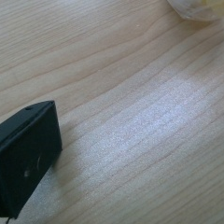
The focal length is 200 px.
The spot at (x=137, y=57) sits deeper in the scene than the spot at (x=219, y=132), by 23 mm.
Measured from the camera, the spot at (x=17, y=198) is 66 mm away.
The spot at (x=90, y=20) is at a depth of 128 mm.
